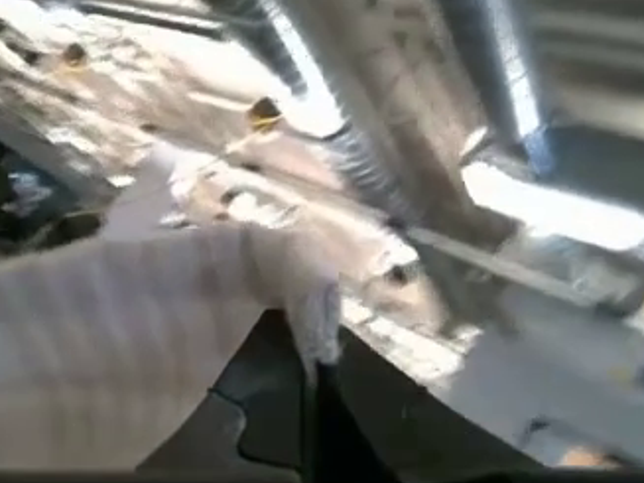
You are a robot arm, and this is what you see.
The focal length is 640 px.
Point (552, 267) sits 4.35m from the camera.
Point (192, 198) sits 5.02m from the camera.
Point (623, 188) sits 3.22m from the camera.
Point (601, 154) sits 3.32m from the camera.
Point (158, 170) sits 5.04m from the camera.
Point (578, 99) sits 3.21m from the camera.
